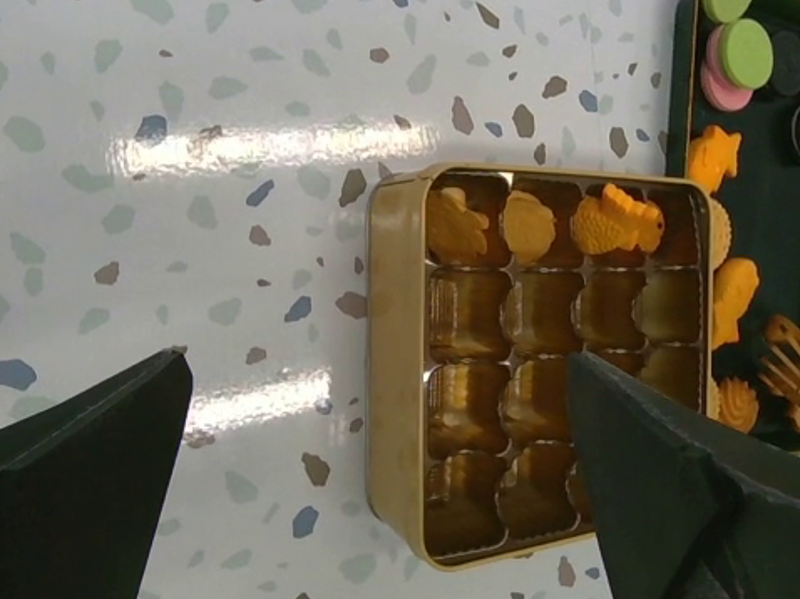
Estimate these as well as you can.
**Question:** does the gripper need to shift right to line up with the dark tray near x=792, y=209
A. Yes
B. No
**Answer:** A. Yes

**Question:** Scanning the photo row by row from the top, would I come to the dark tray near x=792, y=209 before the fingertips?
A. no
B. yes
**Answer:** B. yes

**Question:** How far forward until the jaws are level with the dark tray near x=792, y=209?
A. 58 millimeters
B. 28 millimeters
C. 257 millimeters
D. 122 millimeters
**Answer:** C. 257 millimeters

